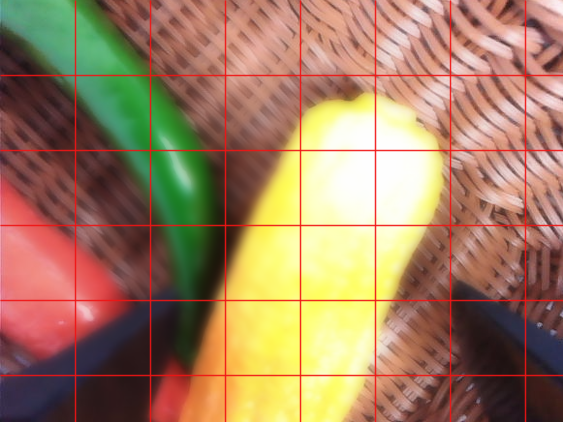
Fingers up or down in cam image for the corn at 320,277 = up
